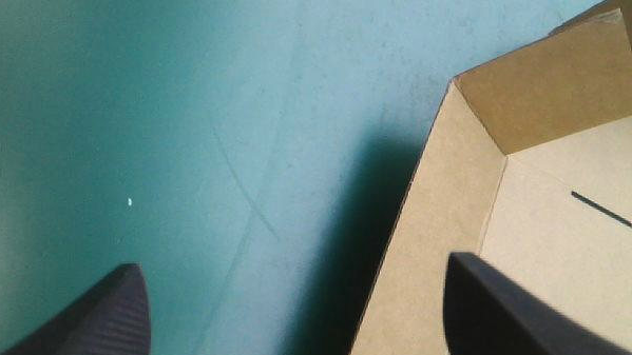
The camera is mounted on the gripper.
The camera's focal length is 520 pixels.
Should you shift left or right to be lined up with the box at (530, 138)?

right

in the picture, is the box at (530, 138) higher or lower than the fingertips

higher

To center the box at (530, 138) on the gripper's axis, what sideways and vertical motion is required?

right: 6.1 in, down: 1.4 in

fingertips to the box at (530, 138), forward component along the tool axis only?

8.7 in

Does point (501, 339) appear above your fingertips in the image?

no

